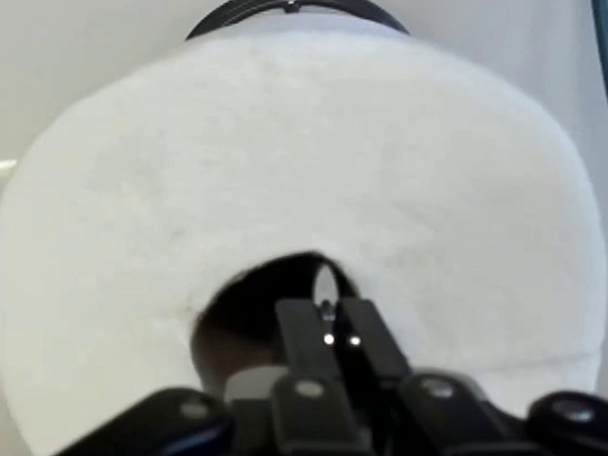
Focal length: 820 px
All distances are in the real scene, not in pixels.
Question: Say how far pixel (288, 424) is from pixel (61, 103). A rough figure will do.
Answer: Somewhere around 43 centimetres.

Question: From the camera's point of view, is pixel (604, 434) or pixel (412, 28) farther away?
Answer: pixel (412, 28)

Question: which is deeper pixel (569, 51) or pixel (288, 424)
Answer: Pixel (569, 51), by depth.

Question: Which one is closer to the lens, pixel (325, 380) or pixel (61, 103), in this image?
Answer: Going with pixel (325, 380).

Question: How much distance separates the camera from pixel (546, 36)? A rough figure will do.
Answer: It's 49 centimetres away.

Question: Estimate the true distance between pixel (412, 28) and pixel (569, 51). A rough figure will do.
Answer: Roughly 9 centimetres.

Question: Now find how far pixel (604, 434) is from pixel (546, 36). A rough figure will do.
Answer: My estimate is 40 centimetres.

